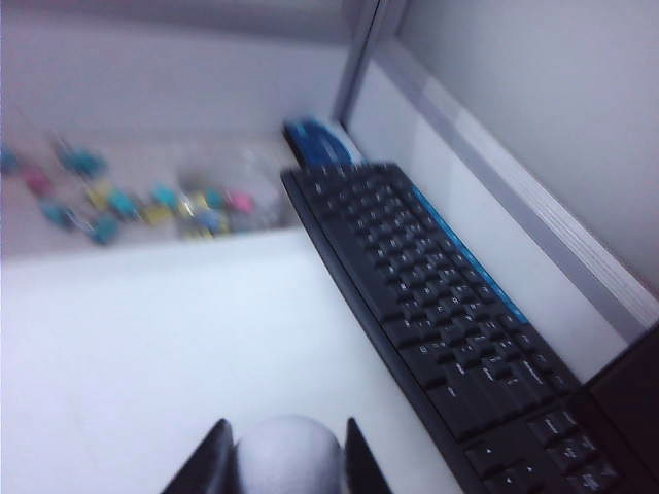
What's the as-the-crow-flies distance from the point at (486, 451) to the badminton balls @ (289, 453)? Say it as you would aloud.

twenty-five centimetres

Please report the distance between the lens and the black keyboard @ (432, 329). Say it as you would aloud.

thirty-six centimetres

From this vantage point, how far off is the badminton balls @ (289, 453)? Say it as you would aloud.

nine centimetres

Say which is more distant from the camera: the point at (426, 210) or the point at (447, 386).

the point at (426, 210)

Can you tell how far the point at (545, 403) is from the camera? Say it as you would aloud.

thirty-three centimetres

Quick check: how far is the point at (360, 396) from the black keyboard @ (432, 329)? Say it as you would aloud.

seven centimetres

Is the point at (595, 195) farther from the camera than the point at (122, 461), or is it the other way around?

the point at (595, 195)

Measure the straight-line distance from the point at (447, 386) to the point at (122, 461). Say it as you would aloud.

twenty-one centimetres

